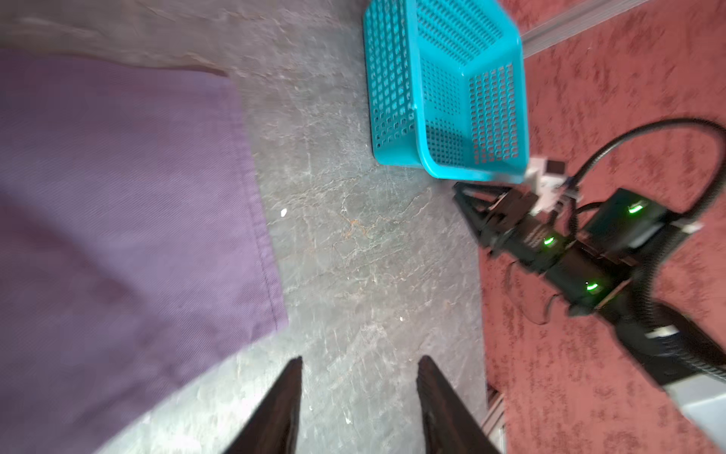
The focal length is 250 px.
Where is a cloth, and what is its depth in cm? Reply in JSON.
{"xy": [140, 279], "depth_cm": 18.7}
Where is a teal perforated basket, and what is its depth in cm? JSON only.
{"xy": [444, 63], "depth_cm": 48.2}
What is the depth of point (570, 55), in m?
0.491
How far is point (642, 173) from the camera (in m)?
0.425
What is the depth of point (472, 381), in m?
0.522
